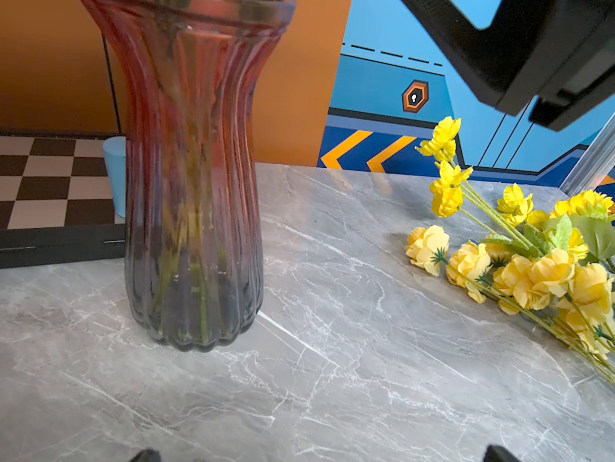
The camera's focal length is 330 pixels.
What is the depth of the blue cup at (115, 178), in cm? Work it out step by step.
Physical size ≈ 6.2 cm
Endpoints: (113, 137), (117, 216)
Apparent size = √((117 - 113)² + (216 - 137)²) = 79 px
Depth = focal length · physical size / apparent size = 330 · 6.2 / 79 = 25.9 cm
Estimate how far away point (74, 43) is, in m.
0.36
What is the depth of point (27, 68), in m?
0.37
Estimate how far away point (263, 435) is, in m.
0.23
